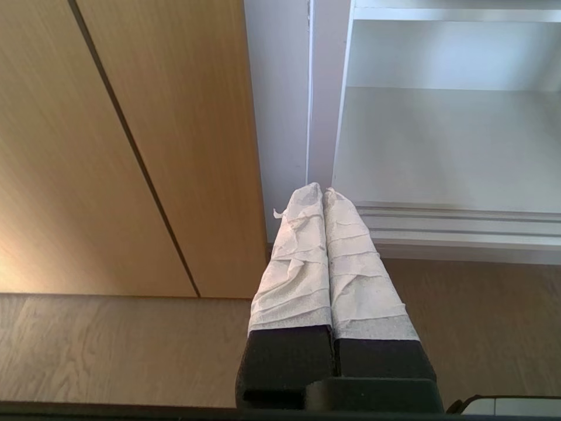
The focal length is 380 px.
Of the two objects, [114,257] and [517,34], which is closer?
[114,257]

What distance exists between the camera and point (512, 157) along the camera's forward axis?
986 millimetres

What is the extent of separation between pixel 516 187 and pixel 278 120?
0.674 metres

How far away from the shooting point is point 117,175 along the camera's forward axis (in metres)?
0.544

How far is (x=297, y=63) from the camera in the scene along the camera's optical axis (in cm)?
53.0

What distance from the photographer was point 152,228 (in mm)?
639

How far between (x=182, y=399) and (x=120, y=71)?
579mm

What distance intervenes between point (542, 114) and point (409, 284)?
0.679m

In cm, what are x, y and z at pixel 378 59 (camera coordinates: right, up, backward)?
(28.7, 44.0, -110.4)

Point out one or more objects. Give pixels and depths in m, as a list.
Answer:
- wooden floor (82, 350): 0.774 m
- tan wood door (54, 145): 0.503 m

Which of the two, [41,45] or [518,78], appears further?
[518,78]

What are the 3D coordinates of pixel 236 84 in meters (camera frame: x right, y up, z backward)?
(-0.049, 0.142, -0.428)

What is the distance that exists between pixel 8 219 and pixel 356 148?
2.570ft

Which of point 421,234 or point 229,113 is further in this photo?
point 421,234

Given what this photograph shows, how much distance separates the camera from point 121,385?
72.7 centimetres

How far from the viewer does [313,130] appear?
2.067 feet

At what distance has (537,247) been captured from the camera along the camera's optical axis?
2.743 ft

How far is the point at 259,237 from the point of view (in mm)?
652
